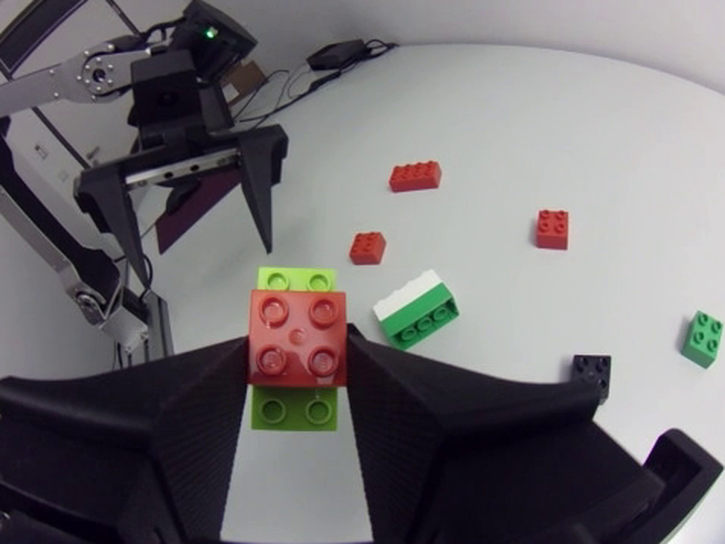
How much distance separates the camera from the red brick at (x=297, y=339)?
Answer: Approx. 4.4 inches.
Can you tell how far the longer lime brick at (x=296, y=279) is from the camera?
Answer: Approx. 5.4 inches.
Going by depth from the camera, is the point at (x=206, y=60) the nearer one relative to the point at (x=41, y=160)?
Answer: Yes.
Is the point at (x=555, y=331) farther from the camera than the point at (x=137, y=69)?
Answer: Yes.
Give an estimate of the distance between the longer lime brick at (x=296, y=279) and the red brick at (x=297, y=339).
Answer: Approx. 1.3 inches.
